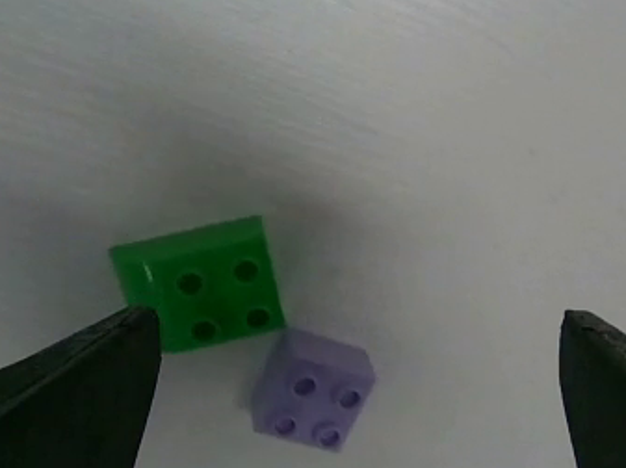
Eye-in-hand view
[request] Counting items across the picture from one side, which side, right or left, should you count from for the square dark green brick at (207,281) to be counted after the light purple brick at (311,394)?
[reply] right
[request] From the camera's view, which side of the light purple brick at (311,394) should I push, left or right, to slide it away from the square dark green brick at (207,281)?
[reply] left
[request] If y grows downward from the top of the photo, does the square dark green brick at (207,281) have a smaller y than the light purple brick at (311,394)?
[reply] yes
